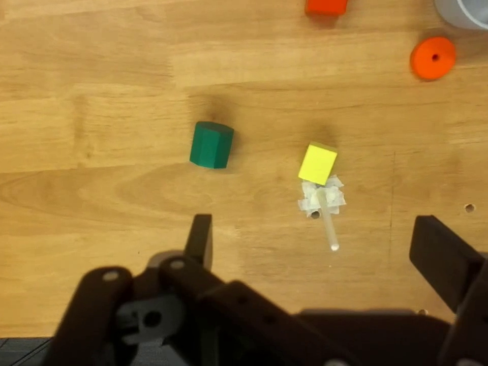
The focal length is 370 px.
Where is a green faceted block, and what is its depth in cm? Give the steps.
Position in the image: (213, 133)
Endpoints: (193, 141), (230, 148)
Span in pixels = √((230 - 193)² + (148 - 141)²) = 38 px
Physical span ≈ 3.6 cm
Depth = focal length × physical span / span in pixels = 370 × 3.6 / 38 = 35.1 cm
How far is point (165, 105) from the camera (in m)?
0.38
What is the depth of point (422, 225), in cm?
15.1
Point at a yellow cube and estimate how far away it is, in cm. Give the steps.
Position in the image: (319, 154)
Endpoints: (311, 181), (324, 144)
Span in pixels = √((324 - 311)² + (181 - 144)²) = 39 px
Physical span ≈ 3.8 cm
Depth = focal length × physical span / span in pixels = 370 × 3.8 / 39 = 36.1 cm
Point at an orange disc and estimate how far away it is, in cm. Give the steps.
Position in the image: (435, 52)
Endpoints: (419, 43), (447, 71)
Span in pixels = √((447 - 419)² + (71 - 43)²) = 40 px
Physical span ≈ 3.7 cm
Depth = focal length × physical span / span in pixels = 370 × 3.7 / 40 = 34.2 cm
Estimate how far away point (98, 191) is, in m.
0.41
